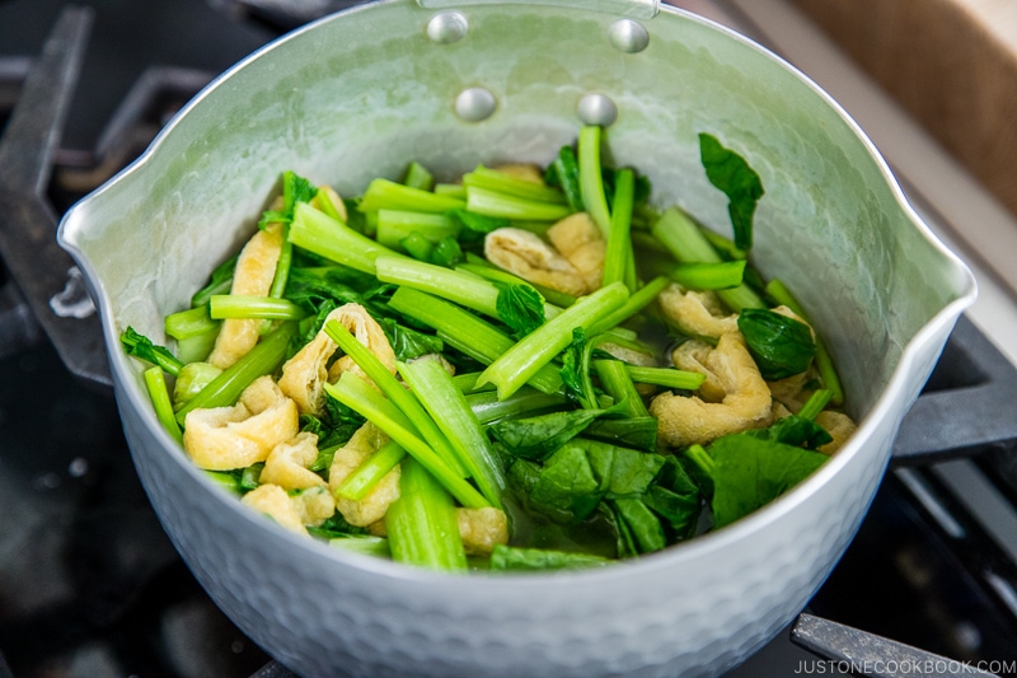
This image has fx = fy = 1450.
Let me know whether the green vegetable @ (465, 332) exceeds 0.021 metres in width. Yes or no?
No.
How much is the distance from the green vegetable @ (465, 332) to the dark green leaf @ (540, 559)?
0.070 metres.
Compare the dark green leaf @ (540, 559) with the leafy green @ (732, 186): which one is closer to the camera?
The dark green leaf.
